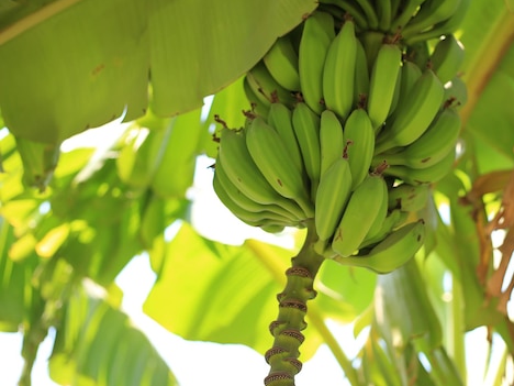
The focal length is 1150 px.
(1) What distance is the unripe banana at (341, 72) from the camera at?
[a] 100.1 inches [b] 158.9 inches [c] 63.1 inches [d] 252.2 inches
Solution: [c]
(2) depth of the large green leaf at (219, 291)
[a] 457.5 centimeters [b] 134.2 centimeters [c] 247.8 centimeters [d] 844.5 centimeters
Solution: [c]
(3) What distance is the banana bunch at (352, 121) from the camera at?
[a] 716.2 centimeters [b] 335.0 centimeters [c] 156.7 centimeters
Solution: [c]
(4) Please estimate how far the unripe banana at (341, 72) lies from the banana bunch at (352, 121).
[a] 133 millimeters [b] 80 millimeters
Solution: [b]
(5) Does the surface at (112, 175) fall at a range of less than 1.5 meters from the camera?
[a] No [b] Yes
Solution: [a]
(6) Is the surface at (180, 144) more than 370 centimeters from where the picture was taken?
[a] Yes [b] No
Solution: [b]
